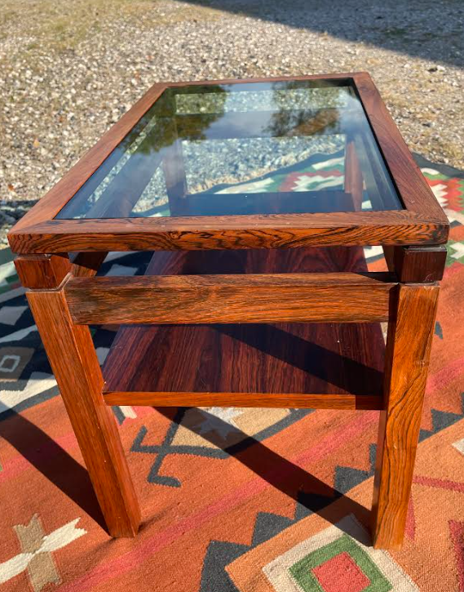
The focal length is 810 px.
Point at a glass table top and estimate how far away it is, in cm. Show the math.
Location: (242, 155)
Edges: (64, 206), (374, 140)
Size in pixels = √((374 - 64)² + (206 - 140)²) = 317 px
Actual size ≈ 43.3 cm
Depth = focal length × actual size / size in pixels = 810 × 43.3 / 317 = 110.6 cm
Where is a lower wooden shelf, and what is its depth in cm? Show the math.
Location: (249, 348)
Edges: (108, 355), (382, 338)
Size in pixels = √((382 - 108)² + (355 - 338)²) = 275 px
Actual size ≈ 31.2 cm
Depth = focal length × actual size / size in pixels = 810 × 31.2 / 275 = 91.9 cm
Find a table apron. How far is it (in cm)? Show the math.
Location: (230, 297)
Edges: (68, 300), (389, 297)
Size in pixels = √((389 - 68)² + (300 - 297)²) = 321 px
Actual size ≈ 30.3 cm
Depth = focal length × actual size / size in pixels = 810 × 30.3 / 321 = 76.5 cm
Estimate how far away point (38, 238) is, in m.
0.743
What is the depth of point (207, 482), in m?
1.012
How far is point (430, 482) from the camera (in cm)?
98.4
